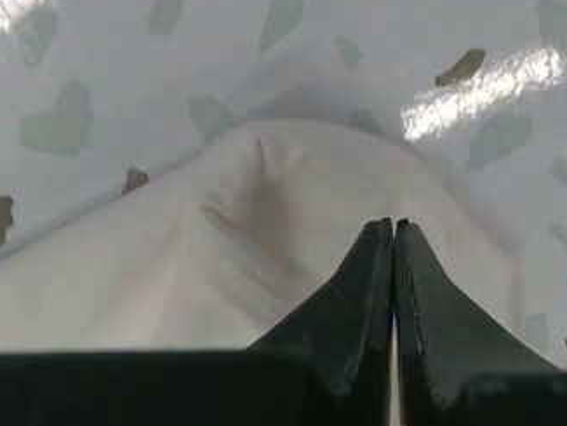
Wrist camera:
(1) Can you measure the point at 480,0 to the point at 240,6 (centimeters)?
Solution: Roughly 5.7 centimetres in a straight line.
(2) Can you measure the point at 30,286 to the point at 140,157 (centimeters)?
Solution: Roughly 4.4 centimetres in a straight line.
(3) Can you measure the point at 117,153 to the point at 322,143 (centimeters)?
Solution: Roughly 5.2 centimetres in a straight line.
